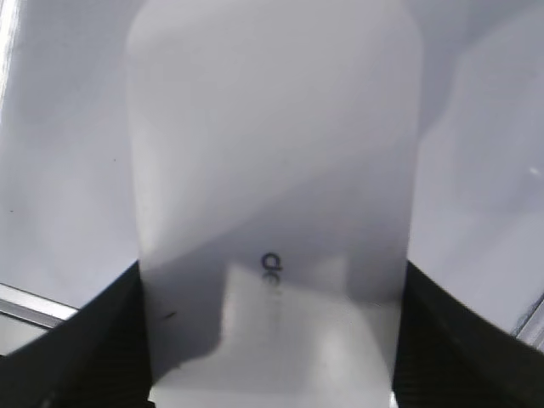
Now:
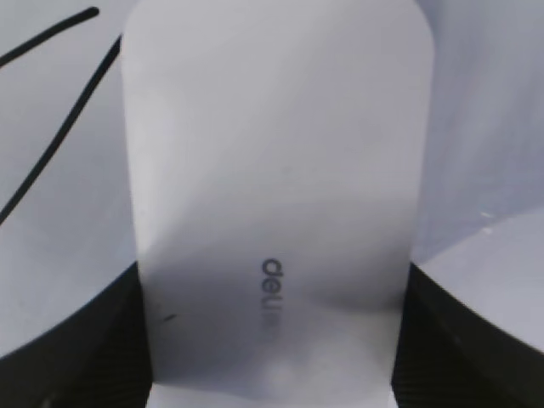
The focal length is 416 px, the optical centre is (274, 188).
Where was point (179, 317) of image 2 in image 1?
moved
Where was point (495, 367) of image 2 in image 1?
on the gripper
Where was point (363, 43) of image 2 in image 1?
out of view
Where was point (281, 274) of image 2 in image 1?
moved
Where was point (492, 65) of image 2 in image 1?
out of view
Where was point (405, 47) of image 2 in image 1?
out of view
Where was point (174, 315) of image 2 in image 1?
moved
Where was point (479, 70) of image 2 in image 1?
out of view
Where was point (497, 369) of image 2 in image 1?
on the gripper
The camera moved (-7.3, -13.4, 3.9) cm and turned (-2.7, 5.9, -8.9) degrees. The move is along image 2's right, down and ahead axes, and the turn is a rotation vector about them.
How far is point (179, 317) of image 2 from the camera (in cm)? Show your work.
Same point in image 1: it moved, so can't triangulate
Depth ≈ 9.6 cm
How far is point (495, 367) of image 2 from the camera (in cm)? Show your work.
Same point in image 1: it moves with the camera, so can't triangulate
Depth ≈ 6.6 cm
